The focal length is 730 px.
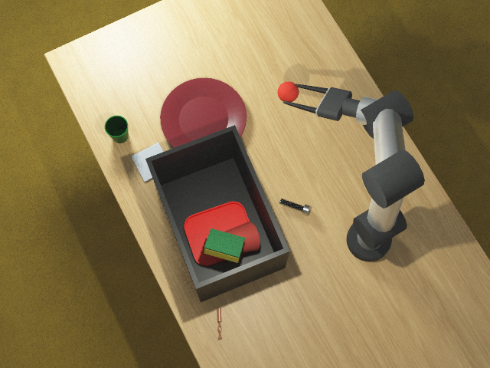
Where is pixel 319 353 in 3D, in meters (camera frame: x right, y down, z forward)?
(0.207, 0.468, 2.013)

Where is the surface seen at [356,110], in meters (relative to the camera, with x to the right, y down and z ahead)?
(0.297, -0.195, 1.938)

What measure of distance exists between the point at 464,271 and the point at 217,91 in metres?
0.906

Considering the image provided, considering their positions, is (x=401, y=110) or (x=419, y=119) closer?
(x=401, y=110)

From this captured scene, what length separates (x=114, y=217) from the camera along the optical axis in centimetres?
275.6

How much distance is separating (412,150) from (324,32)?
0.475 metres

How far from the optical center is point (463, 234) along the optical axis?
6.950 feet

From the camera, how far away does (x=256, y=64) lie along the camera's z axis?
228.6 cm

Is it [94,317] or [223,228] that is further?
[94,317]

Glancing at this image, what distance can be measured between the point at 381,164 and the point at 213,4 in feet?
3.194

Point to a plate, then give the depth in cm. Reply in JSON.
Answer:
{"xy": [200, 110], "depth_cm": 223.2}

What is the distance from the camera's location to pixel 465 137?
9.387ft

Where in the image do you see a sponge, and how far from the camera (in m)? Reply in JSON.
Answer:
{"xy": [224, 245], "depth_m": 1.943}

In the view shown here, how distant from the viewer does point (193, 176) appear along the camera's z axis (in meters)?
2.167

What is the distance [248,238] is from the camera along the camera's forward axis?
2.014m

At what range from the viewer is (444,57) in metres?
2.969

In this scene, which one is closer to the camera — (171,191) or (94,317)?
(171,191)

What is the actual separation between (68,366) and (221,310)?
32.74 inches

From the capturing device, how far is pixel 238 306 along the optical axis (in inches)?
80.80
